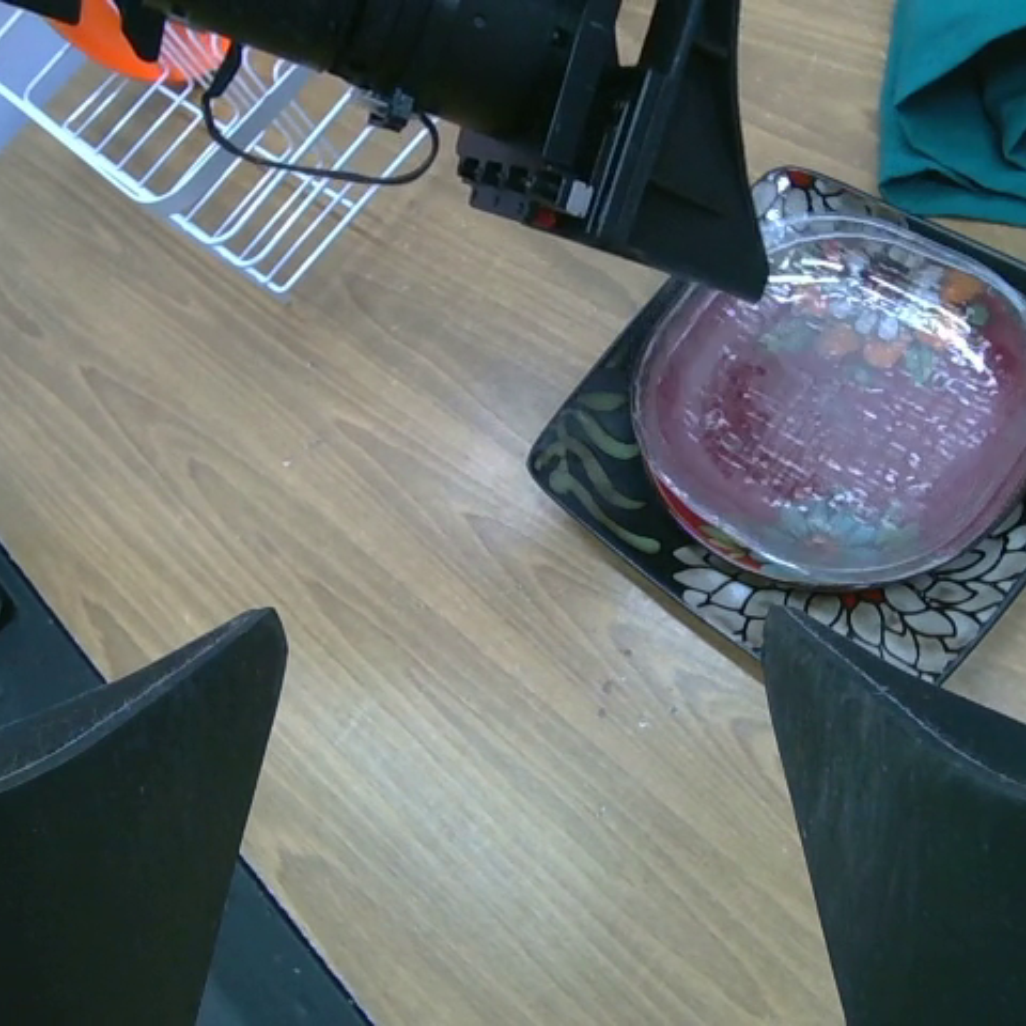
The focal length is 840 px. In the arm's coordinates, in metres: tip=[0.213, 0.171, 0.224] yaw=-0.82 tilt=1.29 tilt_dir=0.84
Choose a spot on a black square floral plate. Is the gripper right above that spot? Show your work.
Black square floral plate: pixel (924, 620)
Going straight down, the gripper lands at: (686, 763)
Offset right in the picture ≈ 0.093 m
Offset up in the picture ≈ 0.044 m
Picture right, in the arm's axes = (cos(yaw), sin(yaw)) = (cos(-0.82), sin(-0.82)) = (0.682, -0.731)
Picture up, in the arm's axes = (-sin(yaw), cos(yaw)) = (0.731, 0.682)
Move = offset right × picture right + offset up × picture up = 0.093 × (0.682, -0.731) + 0.044 × (0.731, 0.682) = (0.096, -0.038) m
Goal = tip + move = (0.213, 0.171) + (0.096, -0.038) = (0.309, 0.133) m
Distance to move = √(0.096² + (-0.038)²) = 0.103 m
Lined up (within 0.02 m)? 0.103 ≥ 0.02, so no
